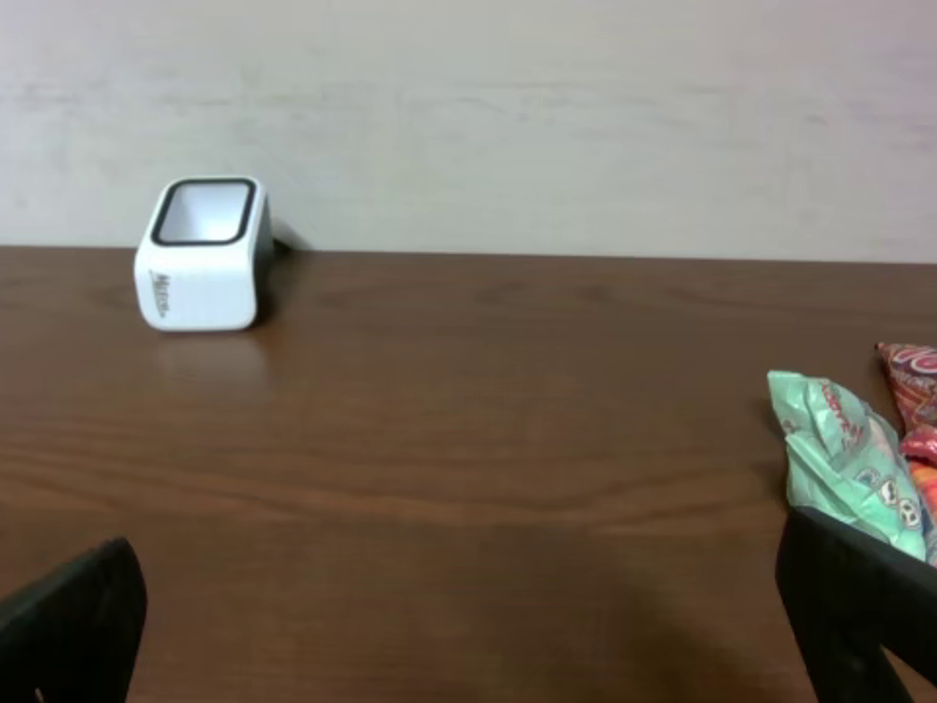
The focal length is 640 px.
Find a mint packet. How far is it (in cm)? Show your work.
Location: (848, 467)
Edge pixels: (789, 475), (901, 456)
Apparent size = √((901 - 789)² + (475 - 456)²) = 114 px
Actual size ≈ 5.6 cm
Distance = focal length · actual size / apparent size = 640 · 5.6 / 114 = 31.4 cm
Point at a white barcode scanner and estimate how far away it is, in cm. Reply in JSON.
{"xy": [205, 250], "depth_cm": 45.4}
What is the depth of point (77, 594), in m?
0.080
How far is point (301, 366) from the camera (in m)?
0.445
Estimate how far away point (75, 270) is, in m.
0.579
